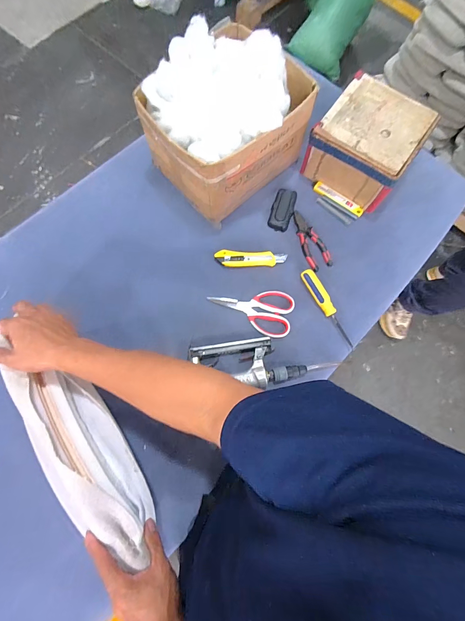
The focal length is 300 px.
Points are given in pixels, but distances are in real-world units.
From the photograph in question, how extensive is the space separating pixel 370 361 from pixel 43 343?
1.365 m

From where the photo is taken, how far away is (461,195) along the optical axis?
743mm

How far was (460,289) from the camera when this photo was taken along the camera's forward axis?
1090mm

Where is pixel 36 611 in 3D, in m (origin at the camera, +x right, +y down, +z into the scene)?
(-0.354, 0.542, 0.535)

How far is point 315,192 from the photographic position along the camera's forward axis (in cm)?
74.2

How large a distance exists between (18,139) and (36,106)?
25.1 cm

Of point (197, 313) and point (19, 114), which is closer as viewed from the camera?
point (197, 313)

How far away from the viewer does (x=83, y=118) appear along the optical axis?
1712 mm

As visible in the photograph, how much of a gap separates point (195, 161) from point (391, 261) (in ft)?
1.678

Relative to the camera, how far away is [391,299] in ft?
2.311

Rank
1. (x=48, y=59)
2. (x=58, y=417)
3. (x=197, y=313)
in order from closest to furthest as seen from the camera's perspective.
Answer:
(x=58, y=417) < (x=197, y=313) < (x=48, y=59)

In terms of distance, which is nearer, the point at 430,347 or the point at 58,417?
the point at 58,417

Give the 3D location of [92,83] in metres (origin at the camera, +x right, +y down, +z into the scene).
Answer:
(-0.856, -1.387, 1.806)

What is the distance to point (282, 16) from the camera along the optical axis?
2.025m

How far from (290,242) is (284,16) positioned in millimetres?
2281

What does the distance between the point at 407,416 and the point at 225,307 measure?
4.156 feet

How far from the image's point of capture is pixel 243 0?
1933mm

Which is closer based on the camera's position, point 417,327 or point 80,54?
point 417,327

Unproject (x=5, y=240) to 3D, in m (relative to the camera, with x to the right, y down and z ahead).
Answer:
(-0.540, -0.167, 0.705)

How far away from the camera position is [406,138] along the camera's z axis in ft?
2.110

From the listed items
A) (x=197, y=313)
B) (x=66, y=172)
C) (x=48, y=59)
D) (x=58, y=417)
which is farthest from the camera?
(x=48, y=59)

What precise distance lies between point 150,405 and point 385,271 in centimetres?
63.1

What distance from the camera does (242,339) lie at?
2.104ft
